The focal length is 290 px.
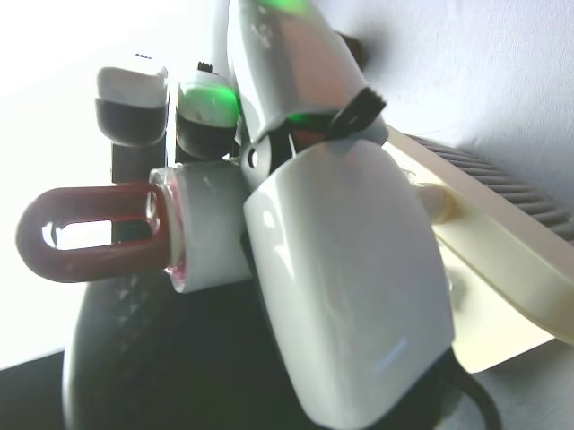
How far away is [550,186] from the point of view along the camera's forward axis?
174 millimetres

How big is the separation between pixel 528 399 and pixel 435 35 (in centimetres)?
29.6

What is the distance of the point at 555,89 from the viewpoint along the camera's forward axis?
0.529 feet

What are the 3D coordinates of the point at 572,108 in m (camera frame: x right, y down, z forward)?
(0.168, -0.072, 0.157)

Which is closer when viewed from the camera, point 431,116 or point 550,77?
point 550,77

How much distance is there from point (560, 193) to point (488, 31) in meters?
0.119

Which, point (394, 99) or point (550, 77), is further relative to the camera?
point (394, 99)

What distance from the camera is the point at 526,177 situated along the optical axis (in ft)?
0.604

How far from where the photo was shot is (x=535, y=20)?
16.1cm

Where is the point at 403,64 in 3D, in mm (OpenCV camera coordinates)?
(99, -145, 242)

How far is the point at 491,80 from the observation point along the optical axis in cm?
18.9

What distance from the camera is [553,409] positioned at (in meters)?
0.197

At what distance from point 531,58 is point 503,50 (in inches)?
0.74

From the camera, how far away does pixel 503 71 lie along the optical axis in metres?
0.181

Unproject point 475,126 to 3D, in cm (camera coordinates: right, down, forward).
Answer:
(13.8, -7.7, 20.4)

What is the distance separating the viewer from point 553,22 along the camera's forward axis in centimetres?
15.4

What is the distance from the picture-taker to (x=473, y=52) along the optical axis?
19.5cm

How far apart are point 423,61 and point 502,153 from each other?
0.099m

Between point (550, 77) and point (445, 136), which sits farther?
point (445, 136)

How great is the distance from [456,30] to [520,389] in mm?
282

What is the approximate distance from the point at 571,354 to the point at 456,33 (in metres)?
0.242
